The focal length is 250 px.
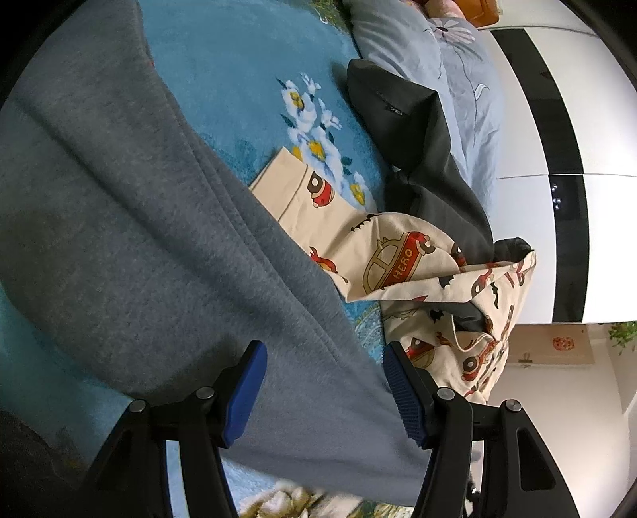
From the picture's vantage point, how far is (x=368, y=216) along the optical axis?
0.878 feet

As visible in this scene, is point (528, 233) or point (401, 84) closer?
point (401, 84)

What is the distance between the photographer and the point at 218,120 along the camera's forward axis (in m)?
0.156

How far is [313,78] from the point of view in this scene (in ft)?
0.778

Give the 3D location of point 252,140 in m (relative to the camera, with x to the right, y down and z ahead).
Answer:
(-0.059, -0.117, 0.180)

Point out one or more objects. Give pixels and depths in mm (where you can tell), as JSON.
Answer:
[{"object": "cream car-print garment", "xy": [398, 259], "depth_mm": 240}, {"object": "pale blue pillow", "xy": [458, 60]}, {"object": "dark garment", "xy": [418, 140], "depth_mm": 290}, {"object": "grey garment", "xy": [131, 239]}, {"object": "bed cover", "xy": [239, 60]}]

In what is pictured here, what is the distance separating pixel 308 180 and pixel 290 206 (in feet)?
0.120

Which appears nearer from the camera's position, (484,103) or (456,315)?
(456,315)

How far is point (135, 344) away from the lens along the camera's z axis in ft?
0.313

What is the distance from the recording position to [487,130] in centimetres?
61.9

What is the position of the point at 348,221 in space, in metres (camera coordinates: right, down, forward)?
(0.029, -0.059, 0.259)

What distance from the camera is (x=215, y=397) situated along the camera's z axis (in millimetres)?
70

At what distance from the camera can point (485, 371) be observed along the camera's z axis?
1.052 ft

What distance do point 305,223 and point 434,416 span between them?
188 millimetres

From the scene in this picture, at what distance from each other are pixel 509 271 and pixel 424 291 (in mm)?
179

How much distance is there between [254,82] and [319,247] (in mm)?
182

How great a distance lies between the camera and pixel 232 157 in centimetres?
16.8

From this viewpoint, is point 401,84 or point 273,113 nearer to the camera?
point 273,113
